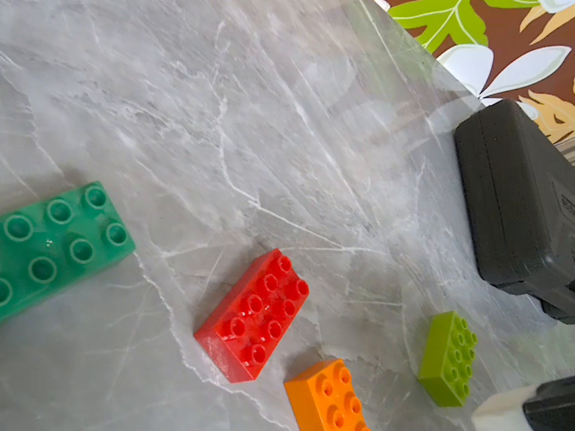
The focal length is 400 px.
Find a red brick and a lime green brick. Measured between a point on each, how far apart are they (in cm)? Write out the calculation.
Red brick: at (252, 316), depth ≈ 19.8 cm
Lime green brick: at (448, 358), depth ≈ 30.2 cm
Offset in the image plane ≈ 15.6 cm
Depth offset = 30.2 - 19.8 = 10.4 cm
Straight-line distance = √(offset in the image plane² + depth offset²) = √(15.6² + 10.4²) = 18.7 cm
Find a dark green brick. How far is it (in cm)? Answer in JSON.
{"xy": [33, 253], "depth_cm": 14.7}
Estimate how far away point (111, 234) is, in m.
0.17
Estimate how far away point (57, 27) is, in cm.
20.0
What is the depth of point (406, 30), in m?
0.48
